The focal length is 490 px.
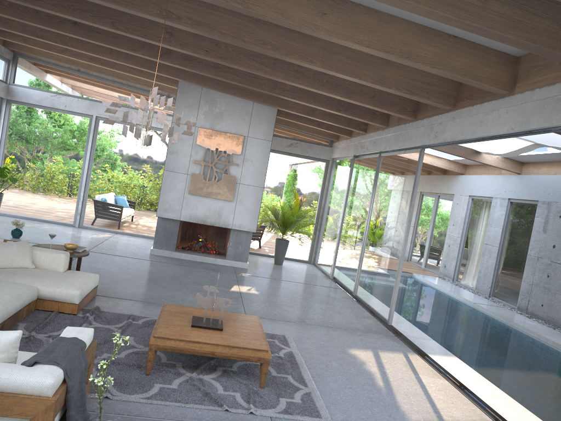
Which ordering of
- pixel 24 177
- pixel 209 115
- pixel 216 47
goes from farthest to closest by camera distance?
pixel 24 177
pixel 209 115
pixel 216 47

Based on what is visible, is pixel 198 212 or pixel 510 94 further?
pixel 198 212

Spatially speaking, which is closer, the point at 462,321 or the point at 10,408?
the point at 10,408

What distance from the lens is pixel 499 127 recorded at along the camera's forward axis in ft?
16.8

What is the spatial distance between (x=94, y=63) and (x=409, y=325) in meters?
7.83

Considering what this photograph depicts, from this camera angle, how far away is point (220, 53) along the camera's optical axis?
6835mm

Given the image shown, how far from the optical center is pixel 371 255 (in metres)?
8.66

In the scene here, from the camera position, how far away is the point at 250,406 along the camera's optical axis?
152 inches

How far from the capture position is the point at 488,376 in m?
5.98

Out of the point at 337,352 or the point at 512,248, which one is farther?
the point at 512,248

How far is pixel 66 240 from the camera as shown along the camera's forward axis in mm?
9608

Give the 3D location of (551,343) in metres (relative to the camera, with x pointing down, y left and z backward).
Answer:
(2.27, -4.65, -8.32)

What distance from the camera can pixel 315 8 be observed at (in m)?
4.64

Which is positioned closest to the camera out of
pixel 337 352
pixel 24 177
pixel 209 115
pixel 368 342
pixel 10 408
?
pixel 10 408

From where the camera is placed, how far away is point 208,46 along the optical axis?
680 cm

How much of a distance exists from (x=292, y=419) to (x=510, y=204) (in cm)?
989

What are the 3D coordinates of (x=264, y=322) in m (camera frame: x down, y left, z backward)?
(1.47, 0.21, -6.39)

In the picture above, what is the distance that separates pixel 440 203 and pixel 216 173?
8.49 meters

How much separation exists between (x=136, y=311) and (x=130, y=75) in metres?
5.99

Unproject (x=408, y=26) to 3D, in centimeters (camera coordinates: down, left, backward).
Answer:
(-181, -126, -478)

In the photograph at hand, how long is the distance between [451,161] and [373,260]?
696 cm

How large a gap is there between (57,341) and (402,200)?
5734 mm

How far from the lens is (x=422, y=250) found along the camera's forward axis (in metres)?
16.1
